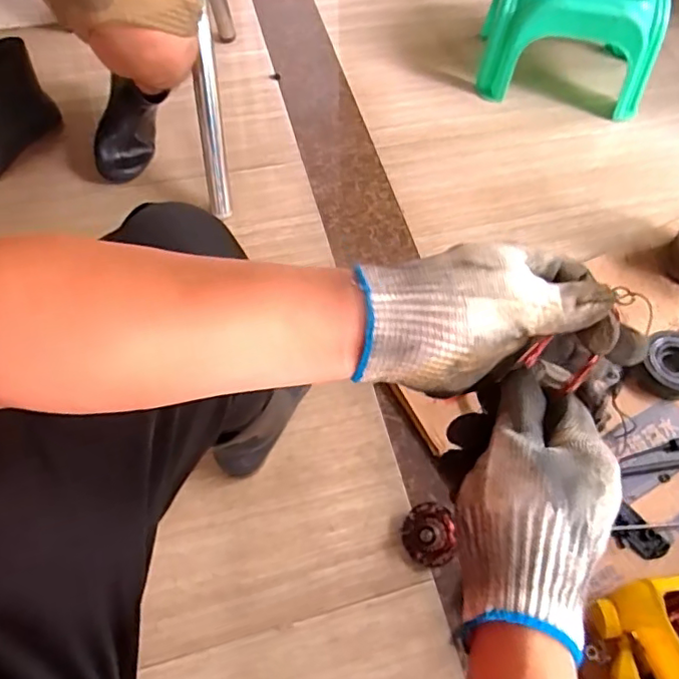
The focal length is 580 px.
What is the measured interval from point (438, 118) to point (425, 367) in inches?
44.16

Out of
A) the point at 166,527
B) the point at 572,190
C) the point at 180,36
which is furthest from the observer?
the point at 572,190

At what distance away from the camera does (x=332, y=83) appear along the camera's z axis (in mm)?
1317

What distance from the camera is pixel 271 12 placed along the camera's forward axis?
4.833 ft

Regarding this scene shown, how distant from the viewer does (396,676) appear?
2.275 feet

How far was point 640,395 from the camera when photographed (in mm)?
868

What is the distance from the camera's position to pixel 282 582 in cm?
74.1

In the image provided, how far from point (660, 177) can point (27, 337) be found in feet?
4.08

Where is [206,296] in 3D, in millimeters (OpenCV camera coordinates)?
(-67, -22, 298)

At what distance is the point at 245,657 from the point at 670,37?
1.68m

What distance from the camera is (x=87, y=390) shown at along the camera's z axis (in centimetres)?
30.9

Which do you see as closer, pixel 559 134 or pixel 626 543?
pixel 626 543

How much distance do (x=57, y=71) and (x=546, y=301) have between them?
137.3 centimetres

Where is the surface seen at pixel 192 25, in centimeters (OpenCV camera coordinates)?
(-17.5, -37.5, 69.9)

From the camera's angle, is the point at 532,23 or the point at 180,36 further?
the point at 532,23

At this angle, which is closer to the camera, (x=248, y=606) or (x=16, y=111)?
(x=248, y=606)

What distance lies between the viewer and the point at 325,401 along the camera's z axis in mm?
890

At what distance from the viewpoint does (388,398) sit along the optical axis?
88.8cm

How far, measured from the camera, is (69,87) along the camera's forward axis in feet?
4.31

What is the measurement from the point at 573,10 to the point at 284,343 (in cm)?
116.0

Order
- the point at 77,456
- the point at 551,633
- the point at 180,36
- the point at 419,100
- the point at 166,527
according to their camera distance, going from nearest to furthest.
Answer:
the point at 551,633 < the point at 77,456 < the point at 180,36 < the point at 166,527 < the point at 419,100

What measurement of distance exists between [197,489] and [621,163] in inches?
41.82

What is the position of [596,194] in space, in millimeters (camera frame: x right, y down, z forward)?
(529, -299, 1151)
